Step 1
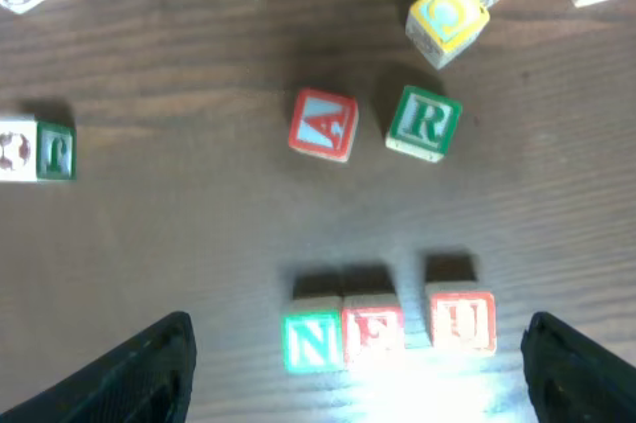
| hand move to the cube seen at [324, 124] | left by 1.5 cm / up by 0.5 cm / forward by 13.5 cm |
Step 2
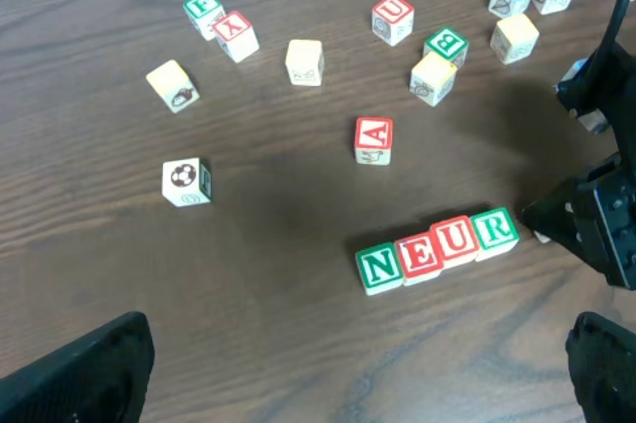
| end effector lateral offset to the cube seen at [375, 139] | right by 1.7 cm |
